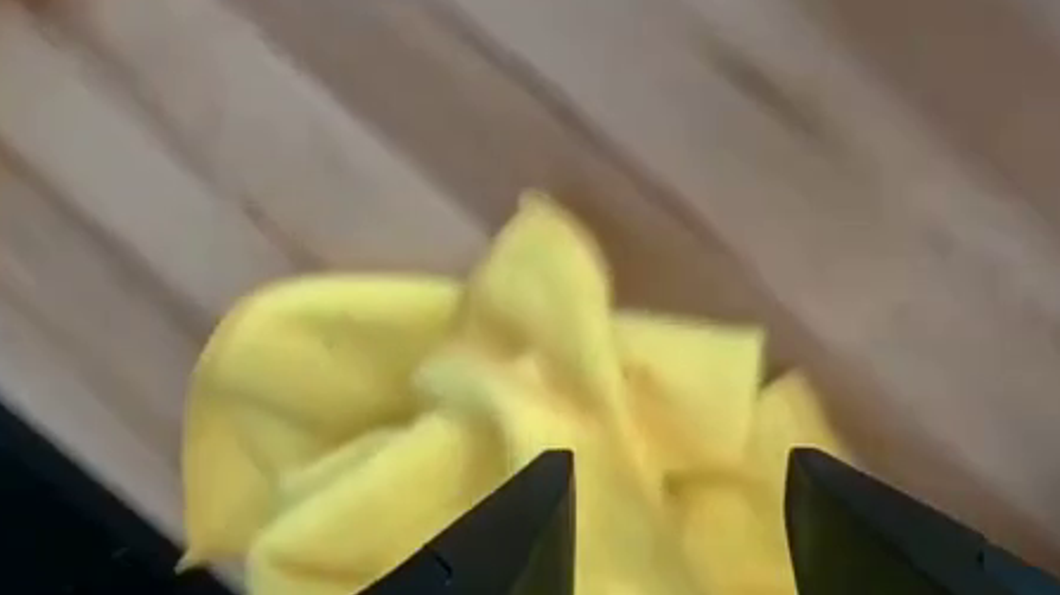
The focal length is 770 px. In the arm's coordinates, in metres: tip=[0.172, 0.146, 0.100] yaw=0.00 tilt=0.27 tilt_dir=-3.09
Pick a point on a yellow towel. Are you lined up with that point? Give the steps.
Yellow towel: at (487, 434)
Going straight down, the gripper lands at: (770, 271)
Error right in the image ≈ -0.058 m
Error up in the image ≈ -0.027 m
Image right, in the arm's axes = (cos(yaw), sin(yaw)) = (cos(0.00), sin(0.00)) = (1.000, 0.000)
Image up, in the arm's axes = (-sin(yaw), cos(yaw)) = (0.000, 1.000)
Move = error right × image right + error up × image up = -0.058 × (1.000, 0.000) + (-0.027) × (0.000, 1.000) = (-0.058, -0.027) m
Target = tip + move = (0.172, 0.146) + (-0.058, -0.027) = (0.114, 0.119) m
Distance to move = √((-0.058)² + (-0.027)²) = 0.064 m
Lined up (within 0.02 m)? 0.064 ≥ 0.02, so no
